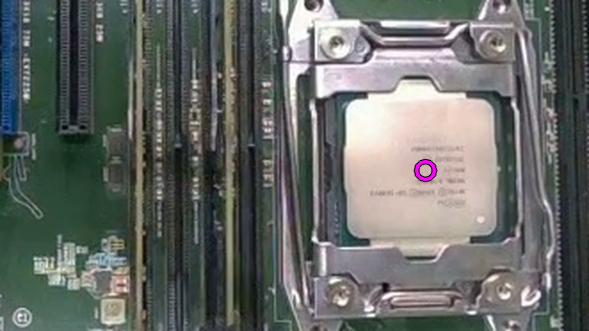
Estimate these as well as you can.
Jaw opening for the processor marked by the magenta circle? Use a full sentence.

Edge to edge, the processor marked by the magenta circle spans 44 mm.

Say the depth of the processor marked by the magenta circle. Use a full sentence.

The distance from the camera to the processor marked by the magenta circle is 196 mm.

